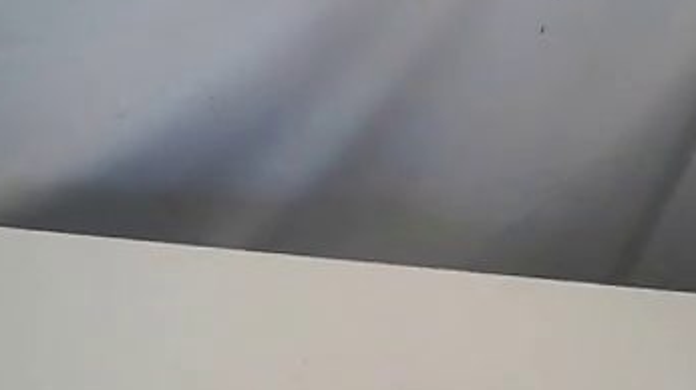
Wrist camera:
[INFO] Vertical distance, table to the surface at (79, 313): 0.0 cm.
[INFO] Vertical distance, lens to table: 38.2 cm.
